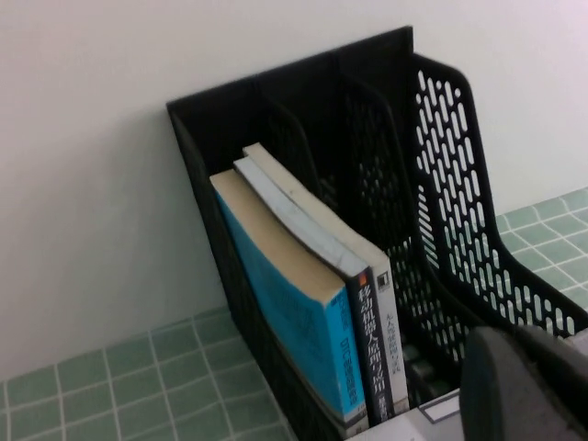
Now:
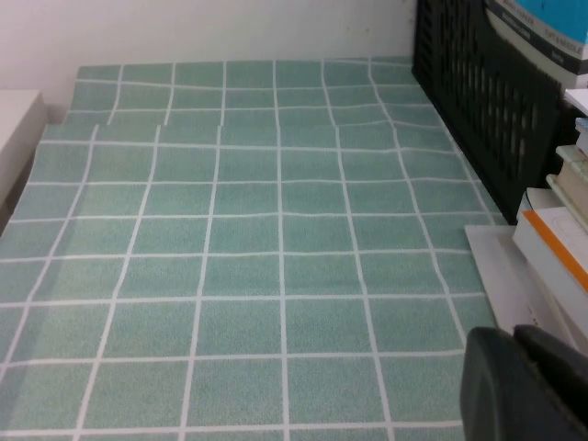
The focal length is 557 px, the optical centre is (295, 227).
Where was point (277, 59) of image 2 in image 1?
[107, 346]
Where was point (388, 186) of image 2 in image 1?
out of view
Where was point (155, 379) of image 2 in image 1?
out of view
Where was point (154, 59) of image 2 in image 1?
out of view
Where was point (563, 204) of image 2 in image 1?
out of view
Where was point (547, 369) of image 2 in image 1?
on the gripper
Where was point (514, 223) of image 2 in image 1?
out of view
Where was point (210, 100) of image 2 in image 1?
[49, 416]
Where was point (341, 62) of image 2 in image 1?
[167, 328]
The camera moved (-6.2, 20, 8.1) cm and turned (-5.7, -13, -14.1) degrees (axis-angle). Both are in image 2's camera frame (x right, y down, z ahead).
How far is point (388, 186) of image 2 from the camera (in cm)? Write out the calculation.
Match in image 1: out of view, so can't triangulate
Depth by eye ≈ 42.0 cm
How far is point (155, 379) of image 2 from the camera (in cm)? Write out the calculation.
Match in image 1: out of view, so can't triangulate
Depth by eye ≈ 29.0 cm
